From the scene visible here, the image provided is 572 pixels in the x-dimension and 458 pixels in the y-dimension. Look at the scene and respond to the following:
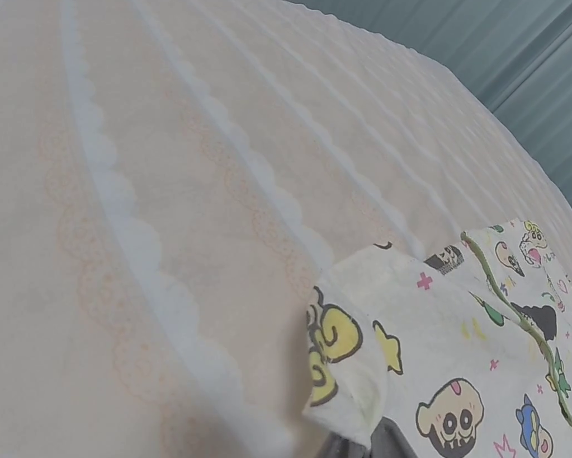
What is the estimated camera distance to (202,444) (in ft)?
0.26

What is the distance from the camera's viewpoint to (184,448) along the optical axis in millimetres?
75

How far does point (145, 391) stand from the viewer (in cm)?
8.3

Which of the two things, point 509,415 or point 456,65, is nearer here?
point 509,415

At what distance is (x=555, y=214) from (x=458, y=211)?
530mm

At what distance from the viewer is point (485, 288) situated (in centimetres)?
18.3

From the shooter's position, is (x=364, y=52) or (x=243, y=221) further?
(x=364, y=52)

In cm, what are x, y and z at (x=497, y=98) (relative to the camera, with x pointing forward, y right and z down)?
(111.8, 97.1, -68.3)

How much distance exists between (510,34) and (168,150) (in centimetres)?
161.2

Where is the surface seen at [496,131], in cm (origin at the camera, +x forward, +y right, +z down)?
(69.0, 59.0, -31.0)

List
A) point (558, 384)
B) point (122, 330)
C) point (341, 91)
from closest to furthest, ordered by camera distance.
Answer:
point (122, 330), point (558, 384), point (341, 91)

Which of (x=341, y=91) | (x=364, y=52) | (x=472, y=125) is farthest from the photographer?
(x=472, y=125)

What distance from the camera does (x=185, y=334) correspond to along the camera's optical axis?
3.93 inches

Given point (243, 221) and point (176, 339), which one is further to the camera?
point (243, 221)

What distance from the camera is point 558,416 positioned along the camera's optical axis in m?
0.12

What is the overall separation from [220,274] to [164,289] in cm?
2.3

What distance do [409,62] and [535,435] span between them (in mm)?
804

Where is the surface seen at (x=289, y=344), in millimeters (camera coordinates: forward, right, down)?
(111, 0, 45)

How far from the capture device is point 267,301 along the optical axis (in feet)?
0.39

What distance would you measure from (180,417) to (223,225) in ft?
0.27

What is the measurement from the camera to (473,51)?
1124 mm

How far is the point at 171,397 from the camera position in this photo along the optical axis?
8.5cm

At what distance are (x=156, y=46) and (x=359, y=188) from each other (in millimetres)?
199
